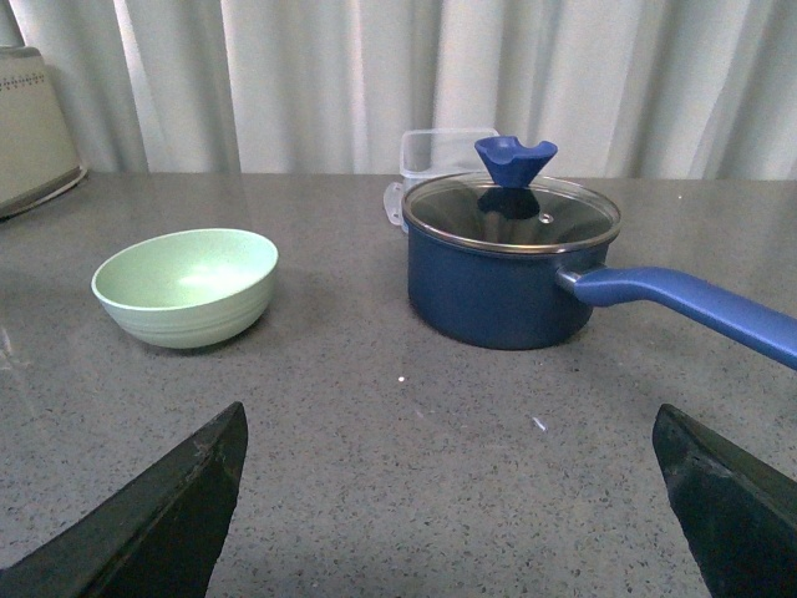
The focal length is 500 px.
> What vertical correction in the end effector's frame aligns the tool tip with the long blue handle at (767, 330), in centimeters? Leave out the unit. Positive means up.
-5.9
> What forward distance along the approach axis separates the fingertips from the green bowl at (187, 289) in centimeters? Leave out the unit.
30.6
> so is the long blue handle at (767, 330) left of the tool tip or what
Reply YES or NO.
NO
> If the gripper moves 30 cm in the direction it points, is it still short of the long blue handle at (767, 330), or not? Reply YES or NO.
NO
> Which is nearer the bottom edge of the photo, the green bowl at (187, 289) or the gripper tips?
the gripper tips
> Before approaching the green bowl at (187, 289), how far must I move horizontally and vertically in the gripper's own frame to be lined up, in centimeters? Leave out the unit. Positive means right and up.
[-19.5, -13.6]
